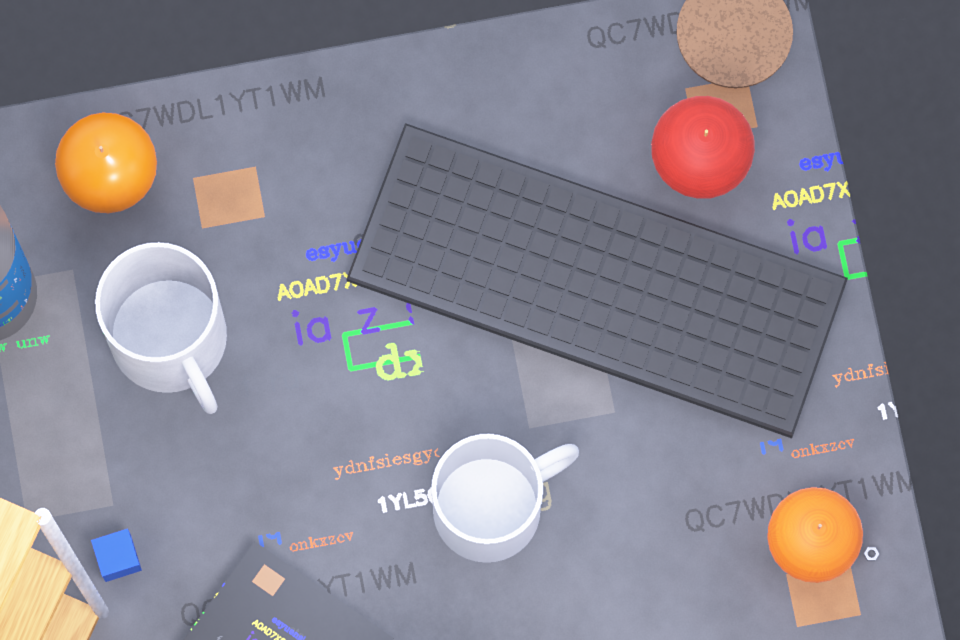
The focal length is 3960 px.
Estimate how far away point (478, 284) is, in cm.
300.0
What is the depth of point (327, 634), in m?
2.937
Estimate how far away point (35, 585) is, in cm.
274.6
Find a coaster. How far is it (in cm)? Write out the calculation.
Pixel: (734, 39)
Edge pixels: (678, 44), (790, 44)
Size in pixels = 790 − 678 = 112 px
Physical size ≈ 8.6 cm
Depth = focal length × physical size ÷ size in pixels = 3960 × 8.6 ÷ 112 = 304.1 cm
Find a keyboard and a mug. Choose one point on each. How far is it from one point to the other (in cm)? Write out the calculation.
Keyboard: pixel (598, 280), depth ≈ 300.1 cm
Mug: pixel (163, 319), depth ≈ 300.7 cm
Difference across the image ≈ 33.1 cm
Depth difference = 300.7 − 300.1 = 0.6 cm
Total distance = √(difference across the image² + depth difference²) = √(33.1² + 0.6²) = 33.1 cm
